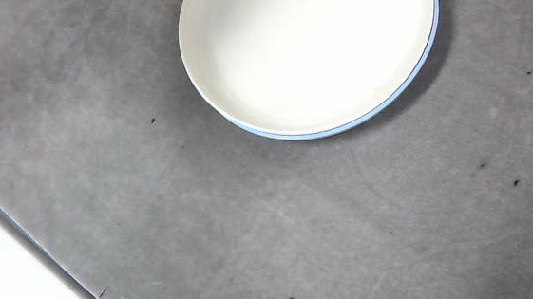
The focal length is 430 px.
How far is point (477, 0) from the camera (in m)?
0.338
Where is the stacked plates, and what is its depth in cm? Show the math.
Pixel: (309, 51)
Opposite edges: (183, 62), (424, 62)
Size in pixels = 424 - 183 = 241 px
Actual size: about 19.0 cm
Depth = focal length * actual size / size in pixels = 430 * 19.0 / 241 = 33.9 cm
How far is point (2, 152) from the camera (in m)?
0.431
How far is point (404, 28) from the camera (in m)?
0.335
